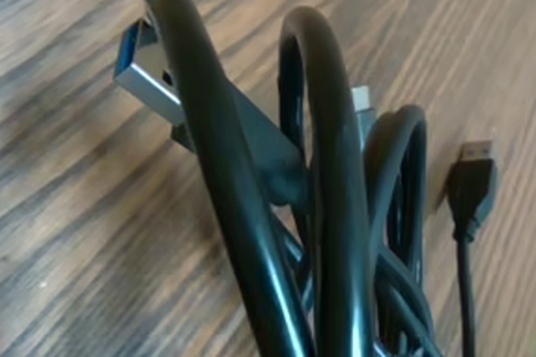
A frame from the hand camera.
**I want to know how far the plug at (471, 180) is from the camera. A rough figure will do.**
Maybe 9 in.

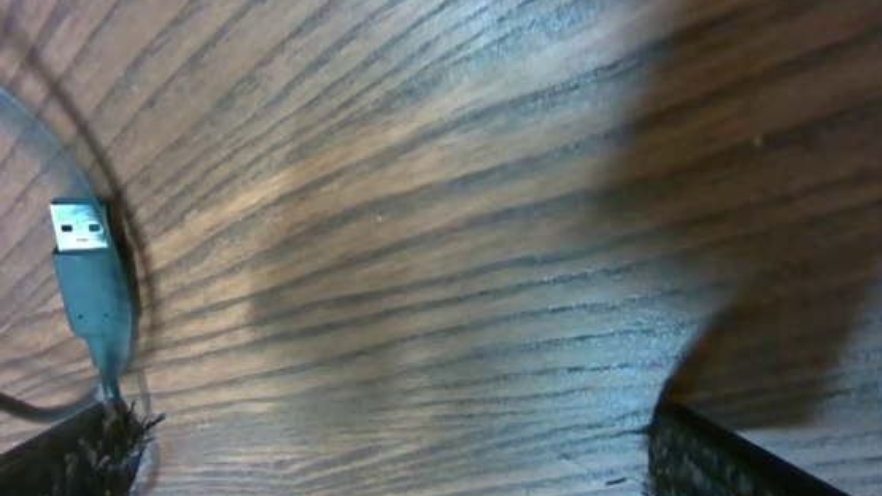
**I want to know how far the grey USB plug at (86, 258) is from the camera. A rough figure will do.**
Maybe 5 in.

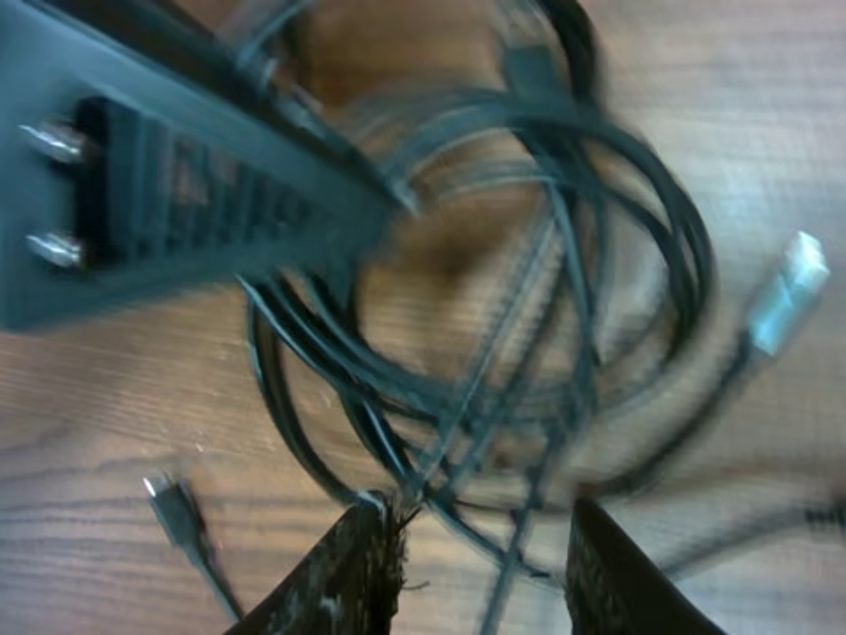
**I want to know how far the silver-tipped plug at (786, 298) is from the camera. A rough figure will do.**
Maybe 7 in.

